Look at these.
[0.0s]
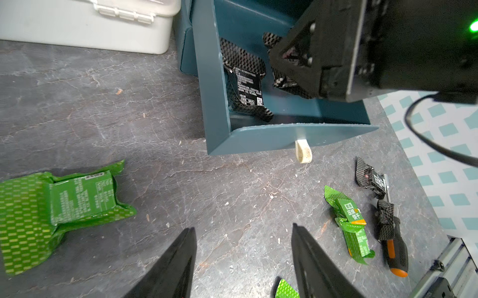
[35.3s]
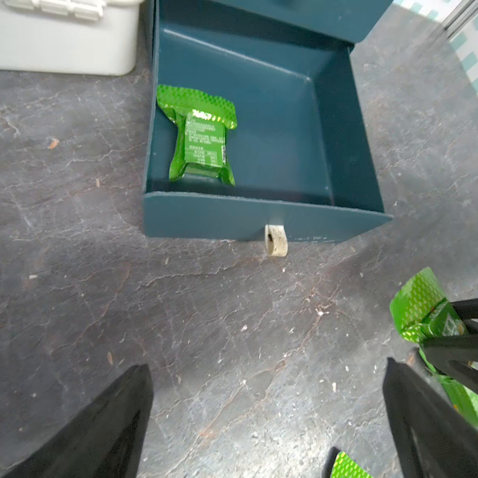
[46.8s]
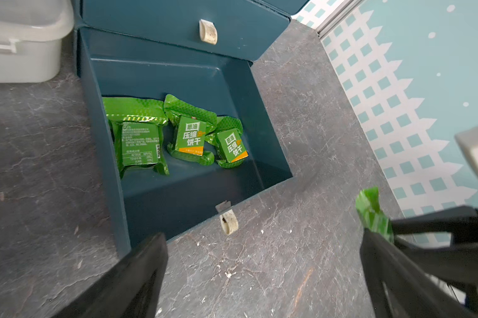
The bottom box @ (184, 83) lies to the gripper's left.
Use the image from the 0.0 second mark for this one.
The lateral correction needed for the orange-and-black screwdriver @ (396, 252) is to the right.
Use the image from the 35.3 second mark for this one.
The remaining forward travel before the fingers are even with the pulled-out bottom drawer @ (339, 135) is 23.3 centimeters.
